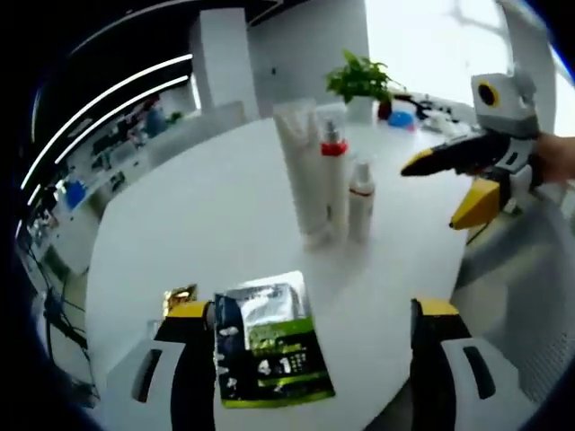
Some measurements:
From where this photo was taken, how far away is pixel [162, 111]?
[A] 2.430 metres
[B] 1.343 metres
[A]

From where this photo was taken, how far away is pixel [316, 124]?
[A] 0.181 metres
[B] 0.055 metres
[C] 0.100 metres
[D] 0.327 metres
[A]

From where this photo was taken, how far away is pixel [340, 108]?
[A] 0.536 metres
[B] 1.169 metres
[B]

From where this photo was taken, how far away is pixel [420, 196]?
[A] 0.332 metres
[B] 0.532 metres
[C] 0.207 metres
[A]

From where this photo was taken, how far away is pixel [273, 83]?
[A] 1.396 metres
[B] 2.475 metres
[B]

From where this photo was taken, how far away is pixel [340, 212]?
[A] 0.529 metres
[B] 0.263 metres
[B]

